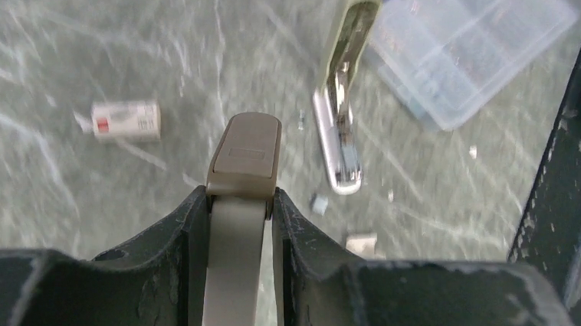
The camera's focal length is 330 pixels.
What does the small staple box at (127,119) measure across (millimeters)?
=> 32 mm
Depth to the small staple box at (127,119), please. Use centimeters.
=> 28.6 cm
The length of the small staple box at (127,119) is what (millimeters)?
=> 57 mm
